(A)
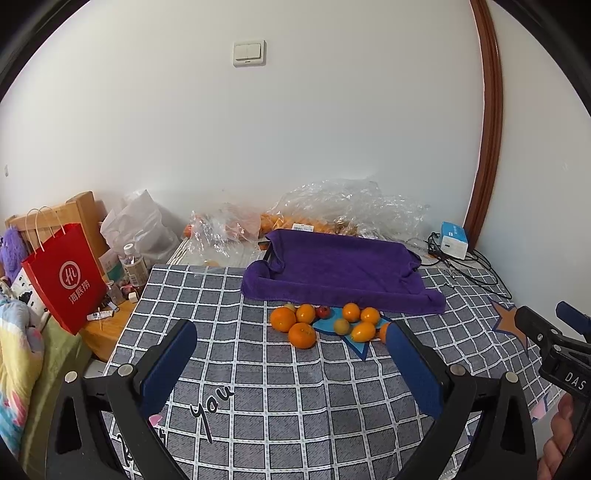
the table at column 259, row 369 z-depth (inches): 11.1
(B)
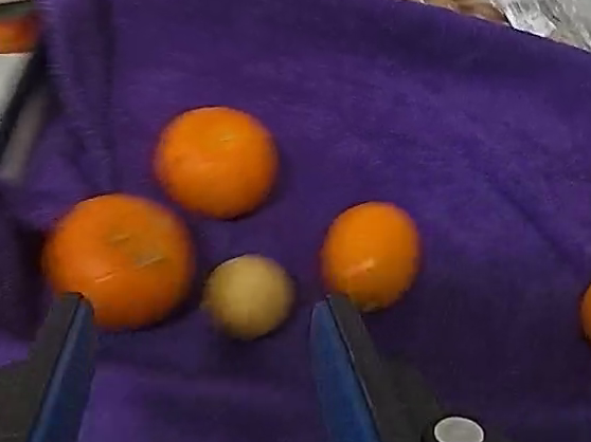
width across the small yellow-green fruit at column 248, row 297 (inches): 1.0
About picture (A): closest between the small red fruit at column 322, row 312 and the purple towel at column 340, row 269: small red fruit
